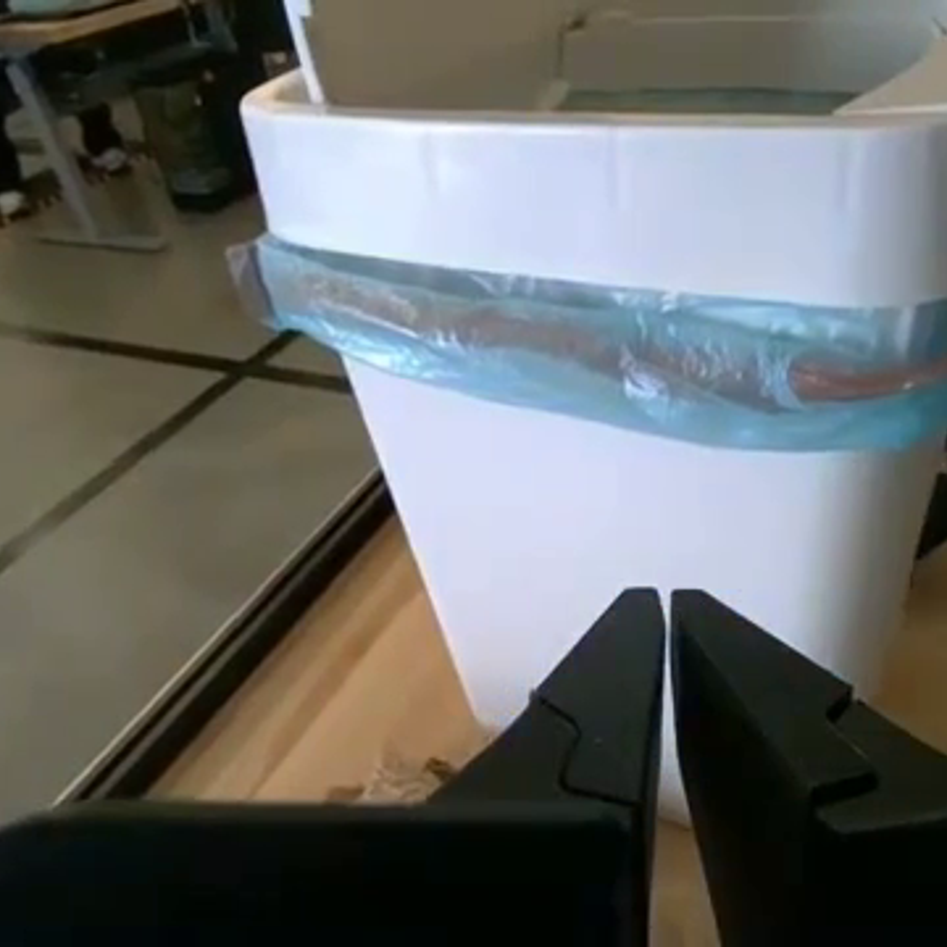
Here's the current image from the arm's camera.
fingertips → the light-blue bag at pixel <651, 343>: 108 millimetres
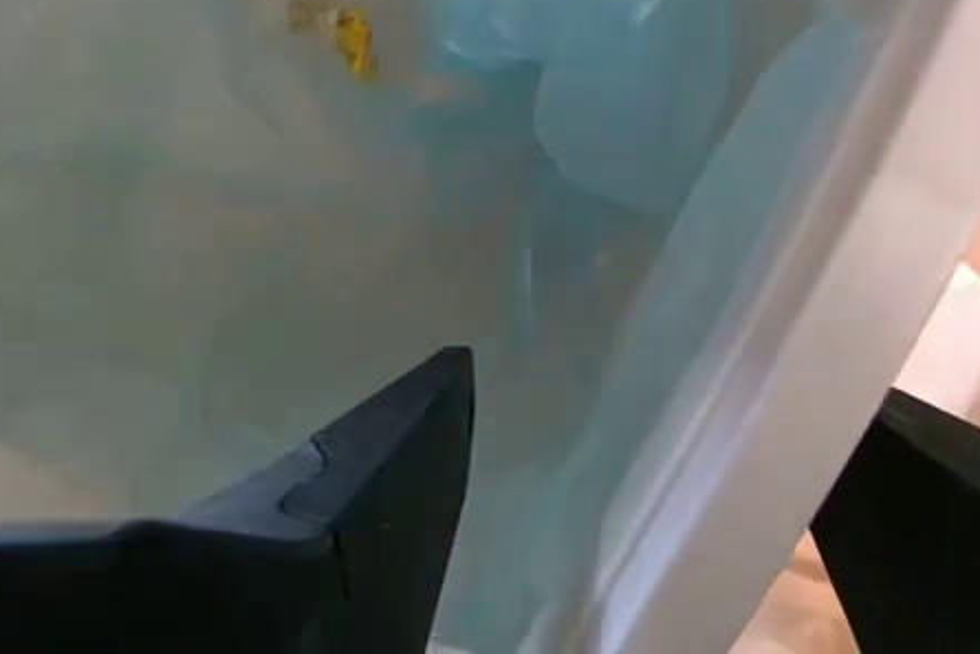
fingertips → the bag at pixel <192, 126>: 180 millimetres
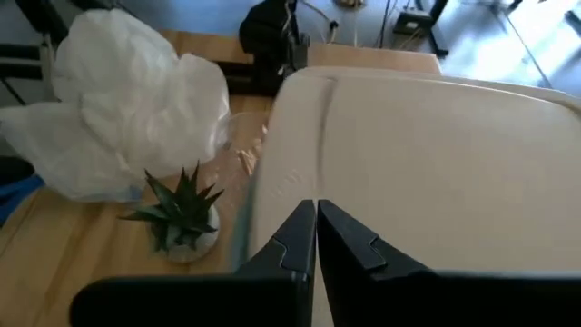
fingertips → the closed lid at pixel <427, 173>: 92 millimetres
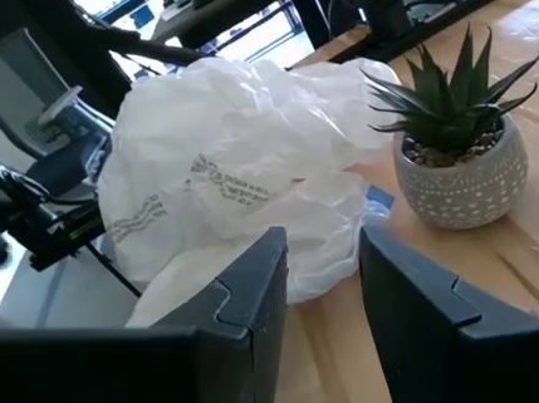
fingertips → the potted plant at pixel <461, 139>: 199 millimetres
